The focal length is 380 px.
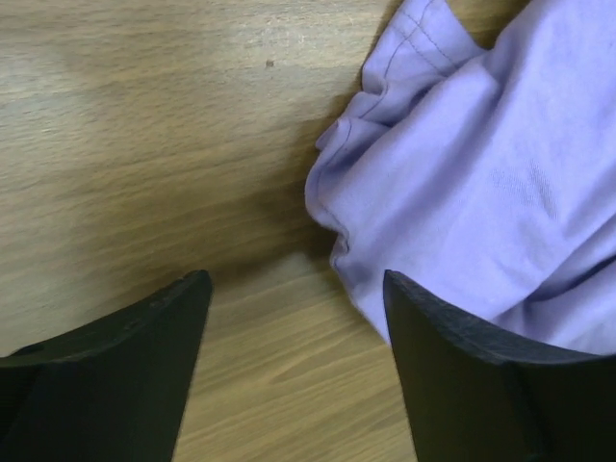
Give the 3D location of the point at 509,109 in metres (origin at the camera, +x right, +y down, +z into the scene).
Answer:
(0.078, -0.050, 0.146)

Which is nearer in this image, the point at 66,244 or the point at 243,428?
the point at 66,244

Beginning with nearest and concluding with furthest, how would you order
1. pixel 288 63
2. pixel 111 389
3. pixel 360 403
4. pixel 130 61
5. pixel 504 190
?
pixel 111 389 < pixel 130 61 < pixel 288 63 < pixel 504 190 < pixel 360 403

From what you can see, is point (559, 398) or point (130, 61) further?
point (130, 61)

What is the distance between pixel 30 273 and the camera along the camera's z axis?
132 mm

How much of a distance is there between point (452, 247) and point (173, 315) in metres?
0.12

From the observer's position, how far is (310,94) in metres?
0.15

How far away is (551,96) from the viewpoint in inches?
6.02

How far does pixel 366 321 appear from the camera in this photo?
0.673 feet

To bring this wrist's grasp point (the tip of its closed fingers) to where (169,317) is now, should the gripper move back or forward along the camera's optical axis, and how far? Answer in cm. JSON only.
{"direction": "back", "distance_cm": 4.1}

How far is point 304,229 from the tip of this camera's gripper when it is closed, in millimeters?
28

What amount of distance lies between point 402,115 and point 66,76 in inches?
4.71

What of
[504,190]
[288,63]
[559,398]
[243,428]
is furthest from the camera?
[243,428]

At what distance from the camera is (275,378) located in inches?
7.62

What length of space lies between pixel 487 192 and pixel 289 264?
0.09m

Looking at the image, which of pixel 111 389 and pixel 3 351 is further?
pixel 3 351

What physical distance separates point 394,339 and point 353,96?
0.10m

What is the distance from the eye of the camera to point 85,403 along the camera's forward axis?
0.07 meters

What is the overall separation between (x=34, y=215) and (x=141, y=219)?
0.110ft

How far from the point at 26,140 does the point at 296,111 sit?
9.3 cm

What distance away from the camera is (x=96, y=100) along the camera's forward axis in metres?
0.12

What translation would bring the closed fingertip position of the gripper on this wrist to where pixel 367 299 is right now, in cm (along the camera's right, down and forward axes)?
(3.1, 1.2, 1.6)

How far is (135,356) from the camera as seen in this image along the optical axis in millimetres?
88

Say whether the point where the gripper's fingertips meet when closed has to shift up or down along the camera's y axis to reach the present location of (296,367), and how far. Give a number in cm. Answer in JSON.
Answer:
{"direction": "down", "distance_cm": 5.2}

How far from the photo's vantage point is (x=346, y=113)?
0.15 meters

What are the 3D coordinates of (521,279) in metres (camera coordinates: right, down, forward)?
(0.108, 0.022, 0.192)

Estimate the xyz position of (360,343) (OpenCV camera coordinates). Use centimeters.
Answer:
(2.8, 5.9, 20.9)
